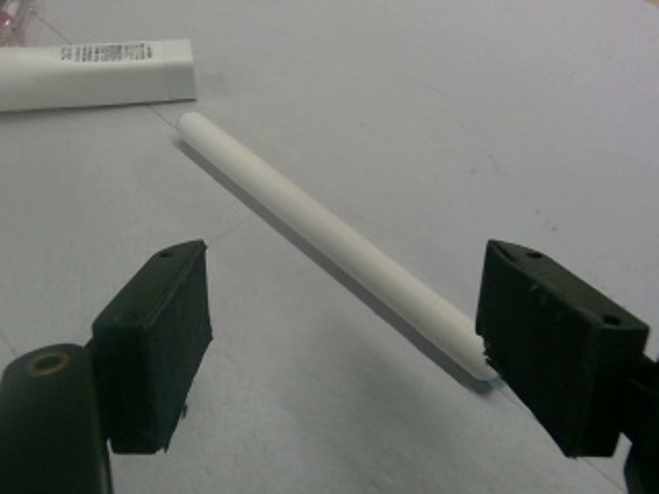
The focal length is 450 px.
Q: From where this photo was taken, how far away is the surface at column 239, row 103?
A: I'd say 19.7 cm.
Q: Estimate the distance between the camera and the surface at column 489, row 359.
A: Roughly 9.8 cm.
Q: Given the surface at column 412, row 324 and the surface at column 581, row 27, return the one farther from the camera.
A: The surface at column 581, row 27 is the farther one.
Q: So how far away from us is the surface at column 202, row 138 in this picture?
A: 16.9 cm, roughly.
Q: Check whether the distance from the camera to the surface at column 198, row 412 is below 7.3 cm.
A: no
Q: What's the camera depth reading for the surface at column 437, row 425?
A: Roughly 12.6 cm from the viewpoint.
